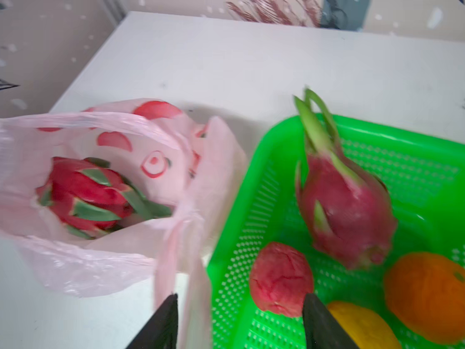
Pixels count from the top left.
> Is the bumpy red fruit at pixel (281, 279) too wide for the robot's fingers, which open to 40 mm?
Yes
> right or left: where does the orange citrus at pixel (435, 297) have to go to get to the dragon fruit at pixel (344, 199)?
Left
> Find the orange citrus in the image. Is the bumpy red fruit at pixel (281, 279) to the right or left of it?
Left
